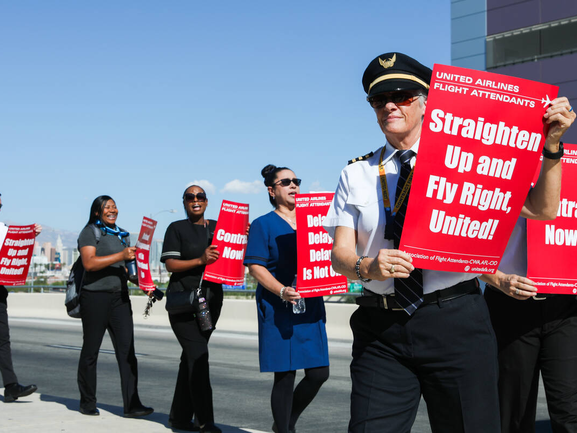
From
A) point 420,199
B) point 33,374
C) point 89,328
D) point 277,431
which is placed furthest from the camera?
point 33,374

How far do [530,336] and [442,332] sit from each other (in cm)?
157

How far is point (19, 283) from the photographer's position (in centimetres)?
857

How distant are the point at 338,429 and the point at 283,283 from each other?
1816 mm

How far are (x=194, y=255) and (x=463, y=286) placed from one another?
382 cm

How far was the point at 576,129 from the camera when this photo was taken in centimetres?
3991

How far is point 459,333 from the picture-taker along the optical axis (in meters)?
3.23

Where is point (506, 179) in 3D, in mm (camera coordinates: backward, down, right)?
(-3202, -143, 858)

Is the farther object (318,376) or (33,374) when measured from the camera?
(33,374)

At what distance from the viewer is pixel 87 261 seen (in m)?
7.36

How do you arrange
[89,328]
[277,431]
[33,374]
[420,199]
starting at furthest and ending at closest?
[33,374], [89,328], [277,431], [420,199]

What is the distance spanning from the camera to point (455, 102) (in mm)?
3118

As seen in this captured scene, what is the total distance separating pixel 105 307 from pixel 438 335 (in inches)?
188

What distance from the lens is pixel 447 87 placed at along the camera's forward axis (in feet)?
10.2

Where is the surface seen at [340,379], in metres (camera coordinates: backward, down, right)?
(-10.56, 2.10, 0.67)

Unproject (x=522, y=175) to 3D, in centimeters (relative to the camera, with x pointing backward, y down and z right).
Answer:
(-322, -16, 92)

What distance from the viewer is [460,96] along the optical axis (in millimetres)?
3120

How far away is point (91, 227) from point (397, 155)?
4.83 meters

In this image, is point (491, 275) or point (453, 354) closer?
point (453, 354)

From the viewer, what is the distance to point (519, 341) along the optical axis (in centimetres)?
457

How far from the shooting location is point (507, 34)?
1673 inches

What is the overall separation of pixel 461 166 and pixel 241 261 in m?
3.91

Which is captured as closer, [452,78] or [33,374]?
[452,78]
